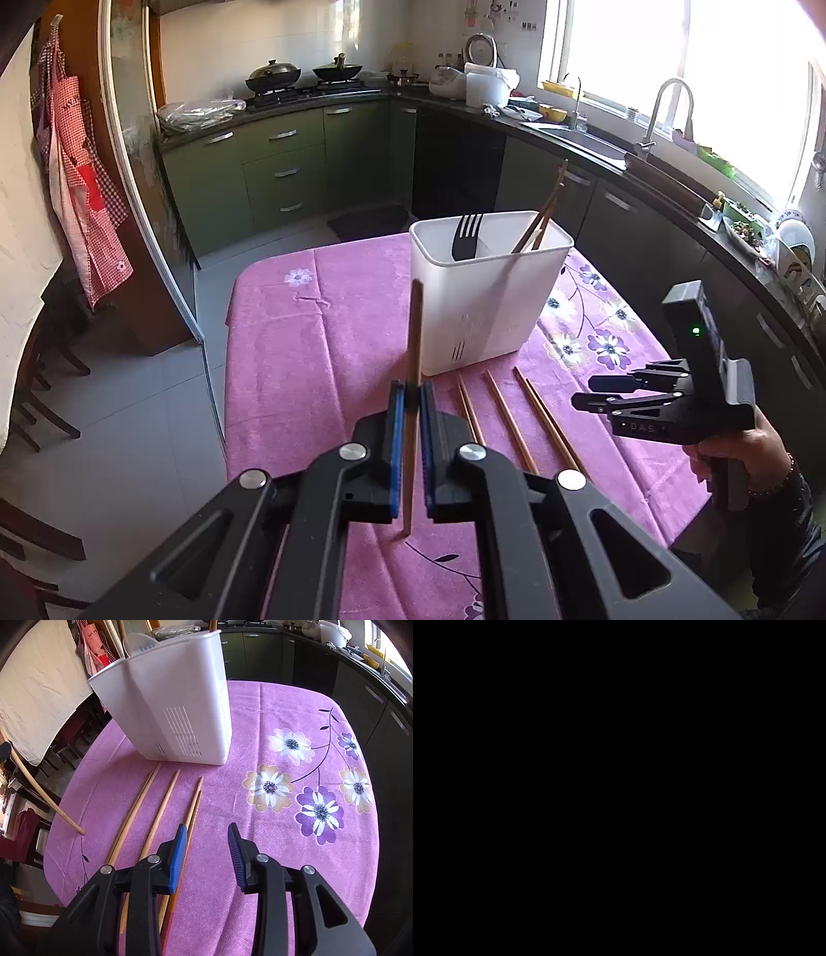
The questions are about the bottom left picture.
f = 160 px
I want to know how far the purple flowered cloth seen at (296, 785) is from the holder seen at (176, 704). Report lengths in cm.
=> 16.3 cm
What's the distance from my viewpoint to the point at (87, 721), in cm?
=> 132.6 cm
Give the depth of the holder seen at (176, 704) relative to the camera. Report lengths in cm.
=> 12.9 cm
